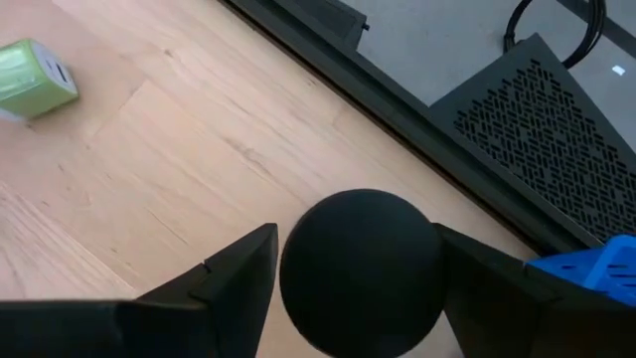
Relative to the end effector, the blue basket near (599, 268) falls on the right.
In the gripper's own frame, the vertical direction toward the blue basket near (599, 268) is down.
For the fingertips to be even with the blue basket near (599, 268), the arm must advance 16 mm.
